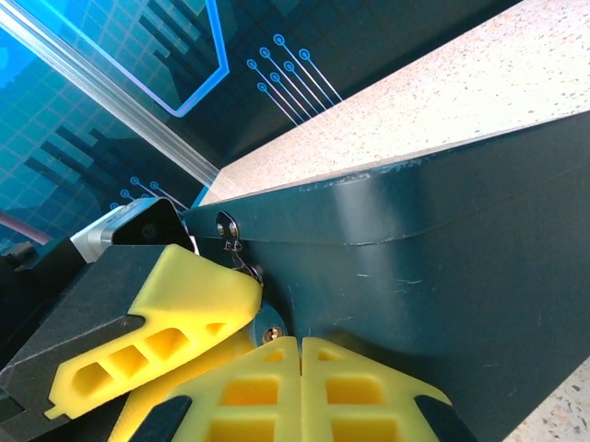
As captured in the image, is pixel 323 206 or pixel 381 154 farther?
pixel 381 154

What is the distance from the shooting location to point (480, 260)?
0.266 ft

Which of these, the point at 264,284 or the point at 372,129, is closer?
the point at 264,284

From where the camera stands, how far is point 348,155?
431 mm

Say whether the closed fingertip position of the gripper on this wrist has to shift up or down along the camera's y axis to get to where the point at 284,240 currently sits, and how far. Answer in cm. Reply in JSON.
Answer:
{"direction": "up", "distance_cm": 3.0}

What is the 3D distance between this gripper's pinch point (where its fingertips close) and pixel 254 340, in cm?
3.2

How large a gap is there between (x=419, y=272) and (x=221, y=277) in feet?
0.227

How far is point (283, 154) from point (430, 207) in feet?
1.771

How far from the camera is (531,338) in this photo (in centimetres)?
9.6

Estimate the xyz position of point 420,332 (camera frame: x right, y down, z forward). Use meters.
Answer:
(0.027, 0.023, 0.077)

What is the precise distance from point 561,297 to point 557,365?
0.020 meters

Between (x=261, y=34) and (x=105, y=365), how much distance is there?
543mm

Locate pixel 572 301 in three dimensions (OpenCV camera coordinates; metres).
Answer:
(0.081, 0.023, 0.105)

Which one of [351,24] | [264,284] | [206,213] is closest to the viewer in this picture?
[264,284]

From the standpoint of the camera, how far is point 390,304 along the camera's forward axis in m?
0.077

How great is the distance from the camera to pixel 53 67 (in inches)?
28.33

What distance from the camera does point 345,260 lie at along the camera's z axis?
8.4 centimetres

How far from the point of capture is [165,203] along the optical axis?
0.196 meters

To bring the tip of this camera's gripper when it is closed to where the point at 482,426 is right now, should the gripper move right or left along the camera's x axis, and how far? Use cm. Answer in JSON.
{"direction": "right", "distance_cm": 4.6}

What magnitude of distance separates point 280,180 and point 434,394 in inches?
18.97

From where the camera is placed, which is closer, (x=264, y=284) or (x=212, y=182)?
(x=264, y=284)

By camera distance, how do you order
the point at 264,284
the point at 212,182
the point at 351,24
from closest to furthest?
the point at 264,284 → the point at 351,24 → the point at 212,182

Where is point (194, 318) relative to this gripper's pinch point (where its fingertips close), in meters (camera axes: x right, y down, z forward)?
(-0.031, -0.007, 0.012)

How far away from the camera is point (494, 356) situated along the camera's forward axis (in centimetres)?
8.9

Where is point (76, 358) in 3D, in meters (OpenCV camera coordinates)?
(-0.060, 0.037, 0.097)

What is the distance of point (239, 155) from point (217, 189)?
0.096 meters

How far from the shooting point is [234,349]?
0.124 meters
